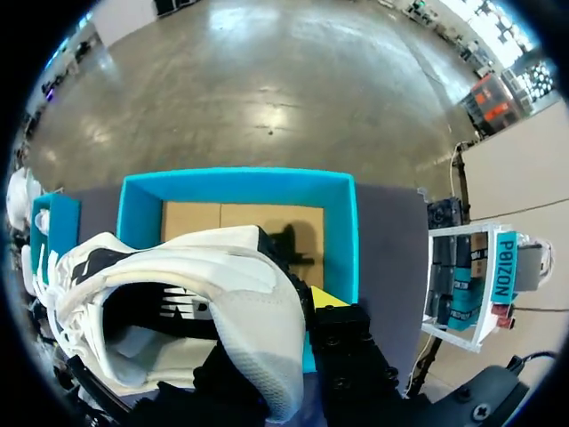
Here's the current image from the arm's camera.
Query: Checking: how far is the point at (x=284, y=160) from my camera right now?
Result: about 48.6 inches
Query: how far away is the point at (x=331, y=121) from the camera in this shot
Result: about 53.0 inches
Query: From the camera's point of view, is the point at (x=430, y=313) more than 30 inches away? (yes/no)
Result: yes
